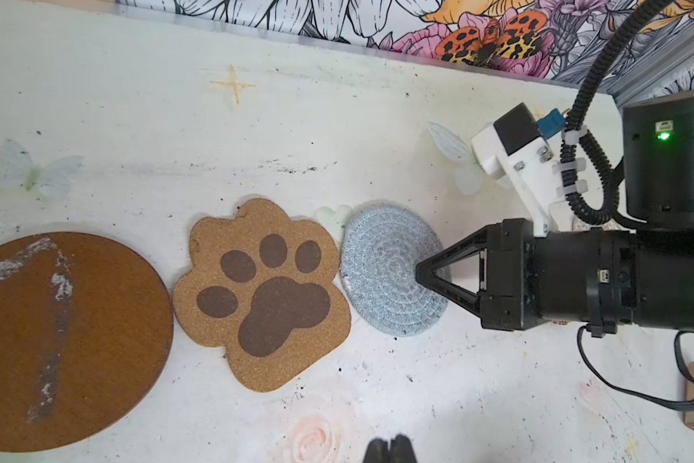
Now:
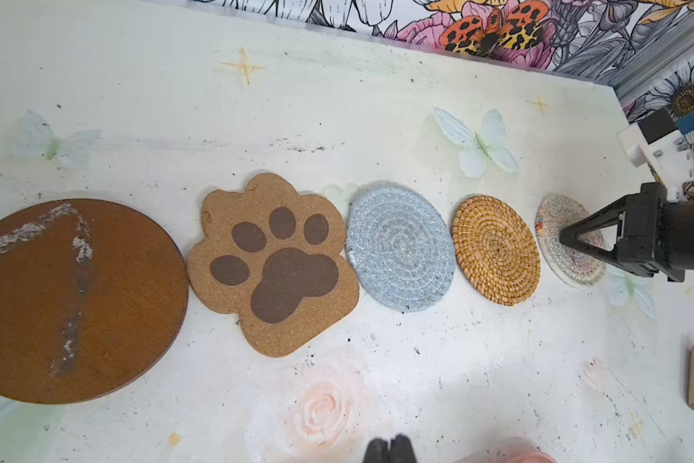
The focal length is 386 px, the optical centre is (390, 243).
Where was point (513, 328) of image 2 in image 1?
[508, 350]
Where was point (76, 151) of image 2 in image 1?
[57, 180]
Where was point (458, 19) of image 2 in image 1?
[454, 29]
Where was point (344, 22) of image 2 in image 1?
[338, 34]
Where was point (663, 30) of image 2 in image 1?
[664, 39]
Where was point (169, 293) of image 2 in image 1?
[153, 329]
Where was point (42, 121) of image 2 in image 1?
[20, 149]
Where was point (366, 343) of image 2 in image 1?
[358, 372]
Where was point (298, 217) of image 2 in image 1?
[290, 244]
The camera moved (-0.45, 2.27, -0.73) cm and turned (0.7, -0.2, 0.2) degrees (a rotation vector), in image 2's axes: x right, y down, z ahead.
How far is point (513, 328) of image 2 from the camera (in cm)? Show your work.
In image 1: (508, 350)
Lens distortion: small
Corrected for the turn = (508, 350) rotated by (-0.7, 0.2, -0.2) degrees = (510, 355)
Shift in y = 355 - 328 = 27 px
Pixels from centre = 355 - 243 = 112 px
Depth = (focal length * move down - pixels from centre * move ahead) / shift = (386 * 2.27 - 112 * (-0.73)) / 27 = (876.22 - (-81.76)) / 27 = 957.98 / 27 = 35.5 cm
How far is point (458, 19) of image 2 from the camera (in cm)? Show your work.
In image 1: (454, 29)
Lens distortion: small, but non-square pixels can throw off triangulation
Estimated depth ~ 45.5 cm
